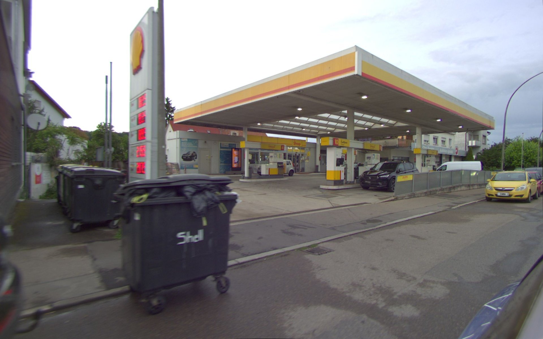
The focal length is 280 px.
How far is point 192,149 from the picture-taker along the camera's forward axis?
23.9m

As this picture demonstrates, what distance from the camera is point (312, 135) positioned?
36.1 m

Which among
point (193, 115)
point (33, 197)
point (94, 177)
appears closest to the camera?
point (94, 177)

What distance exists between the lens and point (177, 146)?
76.8 ft

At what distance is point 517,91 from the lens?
84.2 ft

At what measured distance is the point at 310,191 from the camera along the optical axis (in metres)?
14.8

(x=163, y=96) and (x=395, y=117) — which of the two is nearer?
(x=163, y=96)

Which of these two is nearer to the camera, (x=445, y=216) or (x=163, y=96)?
(x=163, y=96)

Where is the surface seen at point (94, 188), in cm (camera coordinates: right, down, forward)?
(-368, 46, 595)

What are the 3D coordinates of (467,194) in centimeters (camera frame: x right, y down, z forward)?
(1136, 153, 1599)

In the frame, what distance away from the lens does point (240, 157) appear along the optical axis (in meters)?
26.4

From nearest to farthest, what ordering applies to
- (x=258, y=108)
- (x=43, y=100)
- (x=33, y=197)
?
(x=33, y=197) < (x=258, y=108) < (x=43, y=100)

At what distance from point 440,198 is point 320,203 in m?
6.90

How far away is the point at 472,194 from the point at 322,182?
28.7ft

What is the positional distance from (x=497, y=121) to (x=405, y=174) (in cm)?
1957

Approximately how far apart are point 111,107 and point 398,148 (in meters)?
34.3

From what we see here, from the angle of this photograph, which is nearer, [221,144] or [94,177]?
[94,177]

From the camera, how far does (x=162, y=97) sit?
691 centimetres

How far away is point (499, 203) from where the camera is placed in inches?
492

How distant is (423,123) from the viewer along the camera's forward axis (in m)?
25.0

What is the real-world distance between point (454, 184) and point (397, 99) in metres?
7.08

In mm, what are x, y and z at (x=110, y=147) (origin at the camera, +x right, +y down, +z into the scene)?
(-4981, -561, 8904)

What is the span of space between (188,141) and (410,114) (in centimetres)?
1747
